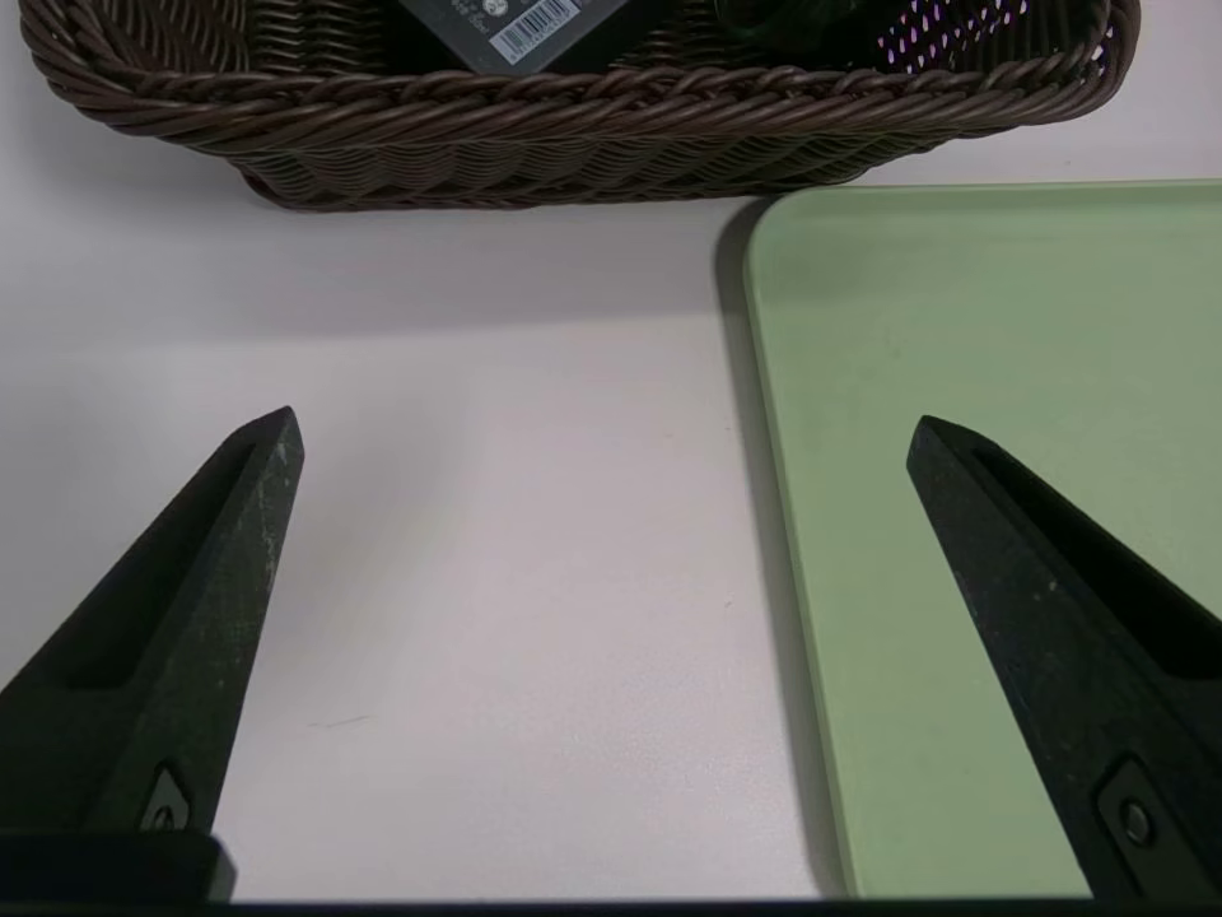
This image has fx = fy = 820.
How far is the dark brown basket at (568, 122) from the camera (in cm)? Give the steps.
Physical span ≈ 27.0 cm
Edge pixels: (74, 105), (1100, 105)
Apparent span = 1100 - 74 = 1026 px
Depth = focal length × physical span / apparent span = 820 × 27.0 / 1026 = 21.6 cm
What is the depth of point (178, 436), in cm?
27.0
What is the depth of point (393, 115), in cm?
19.7
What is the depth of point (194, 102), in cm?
19.3
